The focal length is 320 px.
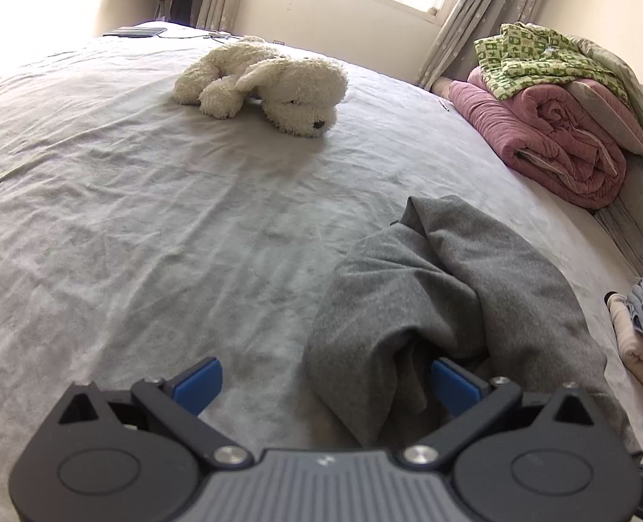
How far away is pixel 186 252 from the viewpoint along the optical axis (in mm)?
224

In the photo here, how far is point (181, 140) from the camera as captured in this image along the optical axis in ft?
1.124

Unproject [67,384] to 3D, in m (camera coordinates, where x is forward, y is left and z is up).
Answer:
(0.128, 0.141, -0.065)

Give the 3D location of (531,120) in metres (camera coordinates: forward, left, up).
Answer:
(0.712, -0.587, 0.409)

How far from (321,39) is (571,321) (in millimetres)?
2452

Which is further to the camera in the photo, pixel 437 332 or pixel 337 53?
pixel 337 53

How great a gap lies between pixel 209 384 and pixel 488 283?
0.166m

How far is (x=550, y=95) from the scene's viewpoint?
0.653m

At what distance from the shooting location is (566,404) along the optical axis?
0.230ft

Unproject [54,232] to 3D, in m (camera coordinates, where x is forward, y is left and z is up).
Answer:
(0.196, 0.215, 0.028)

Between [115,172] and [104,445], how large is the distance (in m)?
0.299

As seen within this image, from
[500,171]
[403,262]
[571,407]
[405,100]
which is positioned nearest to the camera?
[571,407]

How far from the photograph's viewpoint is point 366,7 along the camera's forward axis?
177.1cm

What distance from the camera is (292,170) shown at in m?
0.357

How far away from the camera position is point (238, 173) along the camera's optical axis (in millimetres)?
319

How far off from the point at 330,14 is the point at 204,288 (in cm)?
242.2

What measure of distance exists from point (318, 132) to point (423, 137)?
0.302 metres

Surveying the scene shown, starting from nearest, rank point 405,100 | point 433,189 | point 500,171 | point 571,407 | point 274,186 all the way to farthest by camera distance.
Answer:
point 571,407 < point 274,186 < point 433,189 < point 500,171 < point 405,100

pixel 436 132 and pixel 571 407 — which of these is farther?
pixel 436 132

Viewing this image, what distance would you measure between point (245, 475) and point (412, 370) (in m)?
0.116

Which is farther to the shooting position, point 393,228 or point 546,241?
point 546,241

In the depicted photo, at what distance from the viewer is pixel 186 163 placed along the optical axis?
310 millimetres

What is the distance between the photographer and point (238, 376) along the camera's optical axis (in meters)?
0.173
